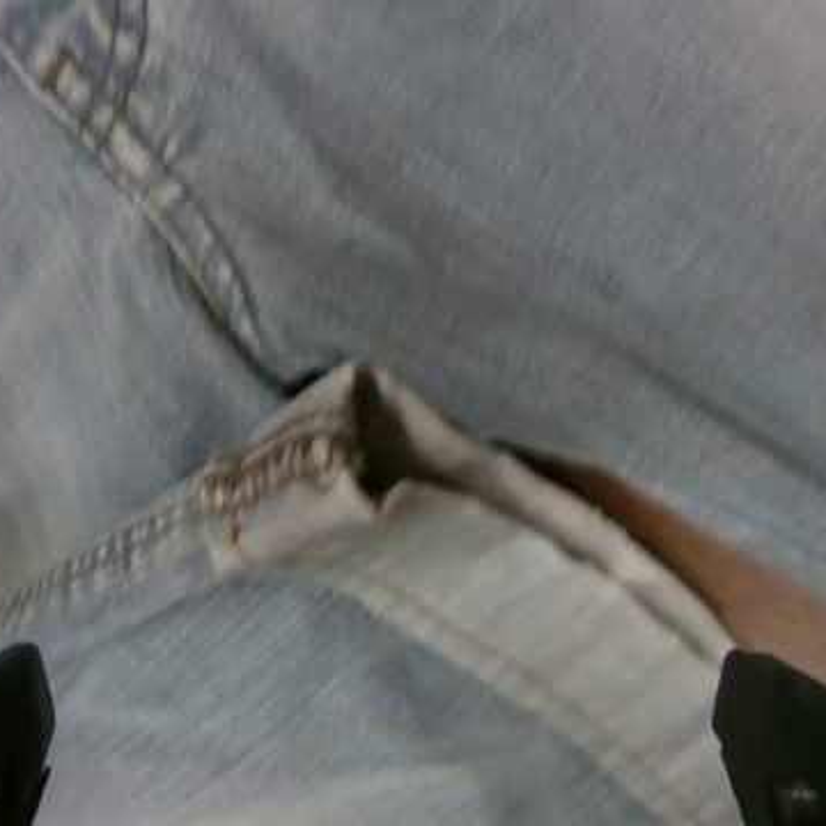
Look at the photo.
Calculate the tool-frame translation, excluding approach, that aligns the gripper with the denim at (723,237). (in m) The sideways and vertical offset from the gripper's axis to the denim at (723,237) is 0.060 m to the right and 0.043 m up.
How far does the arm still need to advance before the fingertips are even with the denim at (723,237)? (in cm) Along where the gripper points, the separation between its tips and the denim at (723,237) is 6.8 cm.
